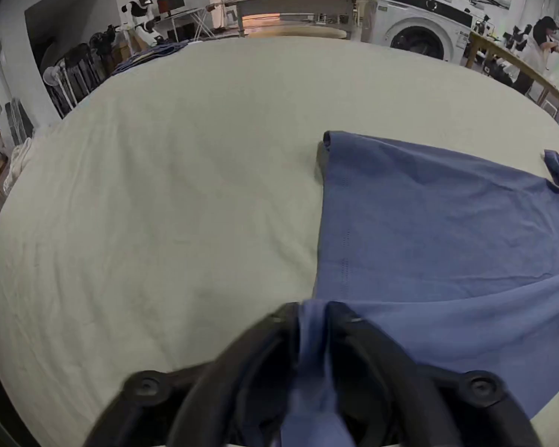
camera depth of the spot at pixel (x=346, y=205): 7.0 in.
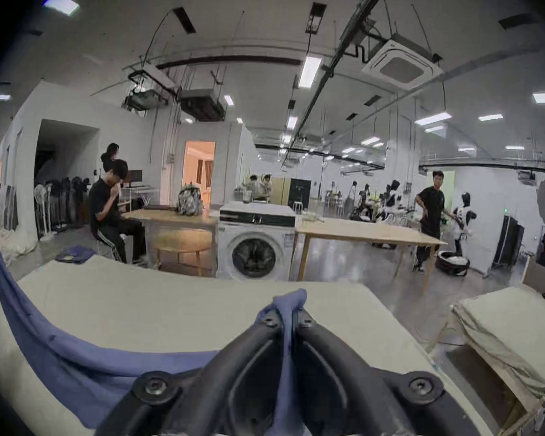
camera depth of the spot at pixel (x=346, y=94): 243.0 in.
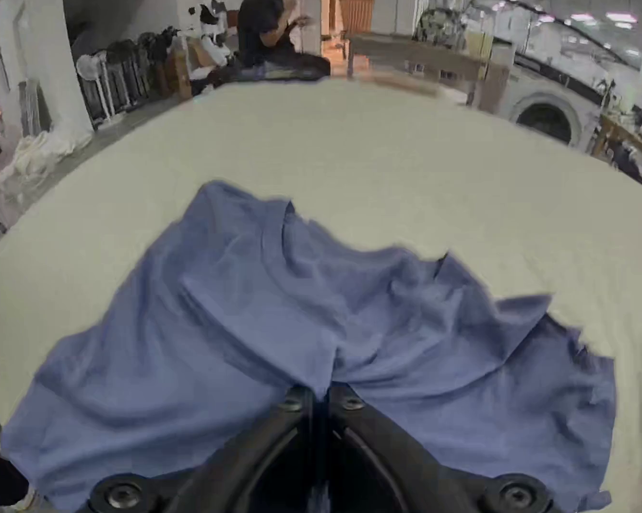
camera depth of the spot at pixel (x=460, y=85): 53.1 in.
